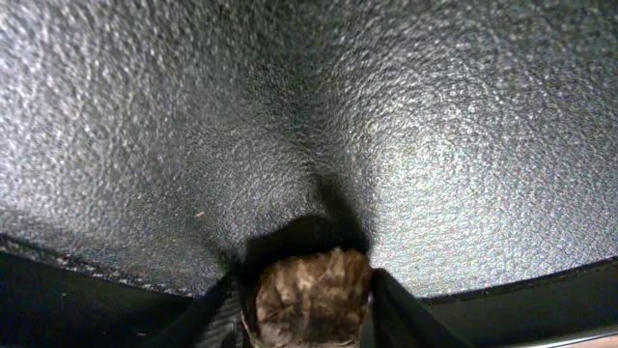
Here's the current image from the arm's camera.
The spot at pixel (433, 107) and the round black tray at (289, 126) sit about 1.2 in from each other.
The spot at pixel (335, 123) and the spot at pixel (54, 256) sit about 3.3 in from each other.
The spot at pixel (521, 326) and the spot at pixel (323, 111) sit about 4.8 in from each other.
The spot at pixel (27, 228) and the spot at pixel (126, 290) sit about 1.3 in from each other.
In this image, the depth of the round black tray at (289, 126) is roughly 2.5 in.
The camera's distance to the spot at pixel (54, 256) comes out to 3.3 in.
